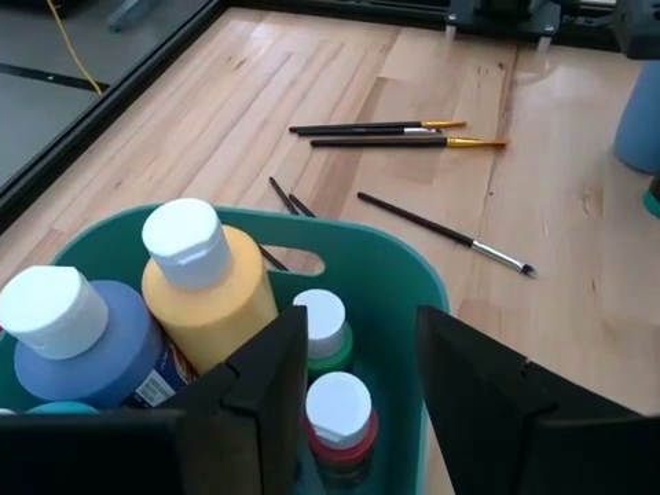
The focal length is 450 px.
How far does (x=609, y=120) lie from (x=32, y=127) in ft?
6.990

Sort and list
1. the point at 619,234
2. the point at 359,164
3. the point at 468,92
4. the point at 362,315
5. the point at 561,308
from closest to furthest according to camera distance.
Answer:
the point at 362,315, the point at 561,308, the point at 619,234, the point at 359,164, the point at 468,92

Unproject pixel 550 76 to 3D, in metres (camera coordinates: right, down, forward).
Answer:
(0.239, -0.185, 0.484)

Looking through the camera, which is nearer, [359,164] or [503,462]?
[503,462]

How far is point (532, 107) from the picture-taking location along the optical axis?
17.80 inches

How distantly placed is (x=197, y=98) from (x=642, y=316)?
460 millimetres

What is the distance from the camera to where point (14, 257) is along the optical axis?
0.364m

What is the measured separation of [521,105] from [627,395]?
0.298m

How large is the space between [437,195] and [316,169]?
4.39 inches

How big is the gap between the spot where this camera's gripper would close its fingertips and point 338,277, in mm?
127

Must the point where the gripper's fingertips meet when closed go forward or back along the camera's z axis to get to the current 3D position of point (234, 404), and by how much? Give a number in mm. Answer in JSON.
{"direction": "back", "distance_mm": 48}

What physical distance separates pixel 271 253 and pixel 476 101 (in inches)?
10.82

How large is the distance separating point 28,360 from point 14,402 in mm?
51

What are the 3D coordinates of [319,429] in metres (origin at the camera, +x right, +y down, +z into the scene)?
(-0.004, 0.072, 0.176)

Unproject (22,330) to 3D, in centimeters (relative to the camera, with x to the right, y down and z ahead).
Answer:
(-9.5, 2.6, 13.4)

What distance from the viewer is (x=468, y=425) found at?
0.076m

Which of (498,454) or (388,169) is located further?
(388,169)

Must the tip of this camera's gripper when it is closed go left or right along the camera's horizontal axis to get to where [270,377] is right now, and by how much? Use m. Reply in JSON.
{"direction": "left", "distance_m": 0.018}

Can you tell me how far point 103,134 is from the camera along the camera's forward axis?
0.460m

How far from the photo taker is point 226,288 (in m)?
0.170

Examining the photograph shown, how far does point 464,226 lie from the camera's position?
0.363 metres

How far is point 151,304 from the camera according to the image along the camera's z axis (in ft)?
0.562

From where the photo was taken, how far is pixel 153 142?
44.8 cm

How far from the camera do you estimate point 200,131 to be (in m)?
0.455

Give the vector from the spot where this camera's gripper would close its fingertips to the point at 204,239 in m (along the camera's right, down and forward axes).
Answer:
(-0.052, -0.023, 0.044)

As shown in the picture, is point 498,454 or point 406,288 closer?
point 498,454

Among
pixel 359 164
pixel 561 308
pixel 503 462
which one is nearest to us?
pixel 503 462
